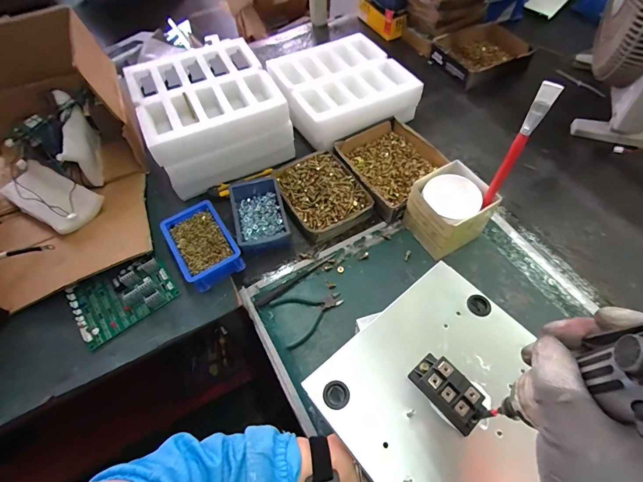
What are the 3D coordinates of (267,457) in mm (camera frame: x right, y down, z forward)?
(-55, 220, 338)

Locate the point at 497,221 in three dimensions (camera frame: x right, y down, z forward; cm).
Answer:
(33.7, -3.7, 63.7)

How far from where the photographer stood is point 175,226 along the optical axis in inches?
23.90

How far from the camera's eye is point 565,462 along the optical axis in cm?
17.7

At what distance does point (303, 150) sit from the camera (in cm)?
76.4

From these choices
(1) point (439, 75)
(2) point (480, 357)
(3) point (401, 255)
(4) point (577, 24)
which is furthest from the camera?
(4) point (577, 24)

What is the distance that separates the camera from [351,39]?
0.810m

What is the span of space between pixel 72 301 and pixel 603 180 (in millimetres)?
1044

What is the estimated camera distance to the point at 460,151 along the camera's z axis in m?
0.743

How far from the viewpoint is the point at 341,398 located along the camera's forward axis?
1.199ft

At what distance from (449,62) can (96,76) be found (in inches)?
31.94

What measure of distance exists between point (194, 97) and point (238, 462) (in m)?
0.615

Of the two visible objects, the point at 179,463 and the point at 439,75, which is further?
the point at 439,75

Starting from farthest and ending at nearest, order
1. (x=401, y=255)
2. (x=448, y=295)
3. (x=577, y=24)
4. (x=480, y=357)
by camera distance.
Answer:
(x=577, y=24) → (x=401, y=255) → (x=448, y=295) → (x=480, y=357)

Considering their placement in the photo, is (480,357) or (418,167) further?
(418,167)

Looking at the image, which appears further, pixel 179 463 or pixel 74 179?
pixel 74 179

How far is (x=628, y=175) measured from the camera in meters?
0.675

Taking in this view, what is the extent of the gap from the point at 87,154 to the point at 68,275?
24.0 centimetres

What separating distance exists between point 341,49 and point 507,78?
17.01 inches

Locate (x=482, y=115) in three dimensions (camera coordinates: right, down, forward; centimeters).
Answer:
(38.9, -30.2, 80.1)

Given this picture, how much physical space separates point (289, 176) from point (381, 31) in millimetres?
653

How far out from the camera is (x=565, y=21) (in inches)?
40.16

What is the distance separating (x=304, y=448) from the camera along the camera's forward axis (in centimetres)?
36.4
